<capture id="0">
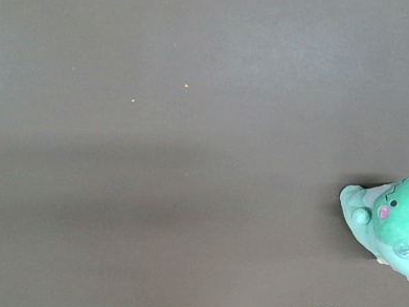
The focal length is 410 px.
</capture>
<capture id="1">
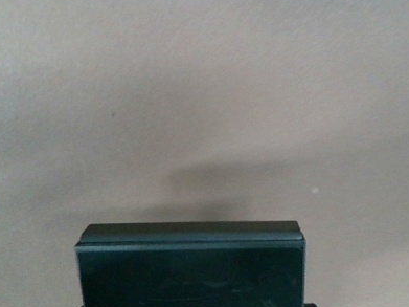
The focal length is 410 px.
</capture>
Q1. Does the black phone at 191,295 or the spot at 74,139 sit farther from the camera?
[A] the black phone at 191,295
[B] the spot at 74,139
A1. [B]

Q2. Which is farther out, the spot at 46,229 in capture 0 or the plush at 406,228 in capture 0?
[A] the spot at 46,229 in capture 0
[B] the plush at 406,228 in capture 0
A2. [A]

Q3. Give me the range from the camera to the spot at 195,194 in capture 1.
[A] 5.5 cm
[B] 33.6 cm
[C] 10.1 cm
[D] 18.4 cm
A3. [D]

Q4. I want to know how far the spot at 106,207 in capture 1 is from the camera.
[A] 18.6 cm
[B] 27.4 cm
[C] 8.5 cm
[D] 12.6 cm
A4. [A]

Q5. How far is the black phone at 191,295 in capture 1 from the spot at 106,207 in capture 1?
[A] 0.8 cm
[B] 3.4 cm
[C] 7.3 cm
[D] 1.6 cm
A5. [C]

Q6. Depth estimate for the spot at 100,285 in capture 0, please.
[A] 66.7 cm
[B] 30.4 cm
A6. [A]

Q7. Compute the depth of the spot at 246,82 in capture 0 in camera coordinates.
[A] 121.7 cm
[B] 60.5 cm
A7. [B]

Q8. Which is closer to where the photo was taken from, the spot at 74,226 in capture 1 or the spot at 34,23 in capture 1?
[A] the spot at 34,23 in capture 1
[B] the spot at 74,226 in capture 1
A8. [A]

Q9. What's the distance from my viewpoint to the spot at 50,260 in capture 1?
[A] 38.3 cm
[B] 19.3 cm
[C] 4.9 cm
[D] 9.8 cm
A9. [B]

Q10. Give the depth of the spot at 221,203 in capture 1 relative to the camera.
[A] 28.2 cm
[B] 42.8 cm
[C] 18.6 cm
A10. [C]

